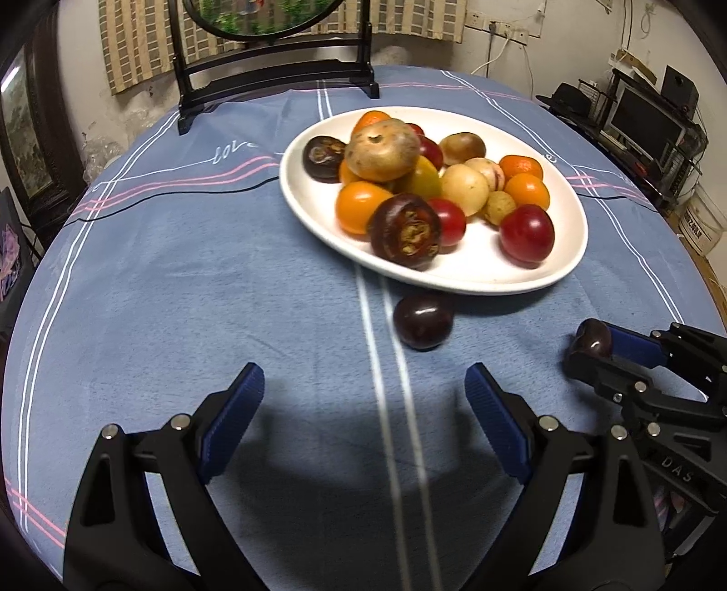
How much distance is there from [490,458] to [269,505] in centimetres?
10.8

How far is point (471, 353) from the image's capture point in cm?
14.3

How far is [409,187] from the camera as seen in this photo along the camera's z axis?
172 millimetres

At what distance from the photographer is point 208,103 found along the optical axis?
41.6 cm

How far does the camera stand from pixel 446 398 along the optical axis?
0.420ft

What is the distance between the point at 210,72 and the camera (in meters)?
0.743

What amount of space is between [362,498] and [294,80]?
575 millimetres

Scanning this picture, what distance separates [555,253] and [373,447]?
17.7cm

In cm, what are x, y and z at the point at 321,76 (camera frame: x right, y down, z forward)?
(-7.7, -39.4, 40.5)

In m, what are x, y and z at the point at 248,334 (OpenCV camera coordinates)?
(-0.064, 0.026, 0.145)

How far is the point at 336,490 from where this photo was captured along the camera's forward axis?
0.333 ft

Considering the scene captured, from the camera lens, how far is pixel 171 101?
30.60 inches

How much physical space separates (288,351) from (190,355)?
0.198 ft

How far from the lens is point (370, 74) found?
0.388 meters

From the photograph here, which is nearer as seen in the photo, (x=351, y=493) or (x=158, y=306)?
(x=351, y=493)

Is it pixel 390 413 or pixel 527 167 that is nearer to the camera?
pixel 390 413

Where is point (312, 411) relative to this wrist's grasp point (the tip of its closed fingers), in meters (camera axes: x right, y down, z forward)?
(-0.024, 0.024, -0.007)

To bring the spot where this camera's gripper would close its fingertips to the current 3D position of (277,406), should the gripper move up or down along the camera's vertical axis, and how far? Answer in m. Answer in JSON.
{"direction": "down", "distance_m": 0.023}

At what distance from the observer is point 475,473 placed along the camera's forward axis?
0.345 feet

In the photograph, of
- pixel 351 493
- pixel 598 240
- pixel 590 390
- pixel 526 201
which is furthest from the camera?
pixel 598 240

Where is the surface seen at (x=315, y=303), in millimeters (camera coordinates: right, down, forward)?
(-28, 9, 159)

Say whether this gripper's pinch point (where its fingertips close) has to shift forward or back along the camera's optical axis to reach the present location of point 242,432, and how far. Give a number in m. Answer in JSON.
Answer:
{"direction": "back", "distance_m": 0.045}

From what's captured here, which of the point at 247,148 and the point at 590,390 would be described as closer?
the point at 590,390

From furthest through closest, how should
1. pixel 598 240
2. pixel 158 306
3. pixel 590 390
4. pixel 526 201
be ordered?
pixel 598 240
pixel 526 201
pixel 158 306
pixel 590 390

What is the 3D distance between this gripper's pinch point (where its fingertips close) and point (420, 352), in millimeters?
33

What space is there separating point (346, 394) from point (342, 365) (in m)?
0.015

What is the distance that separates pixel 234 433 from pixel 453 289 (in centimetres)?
11.2
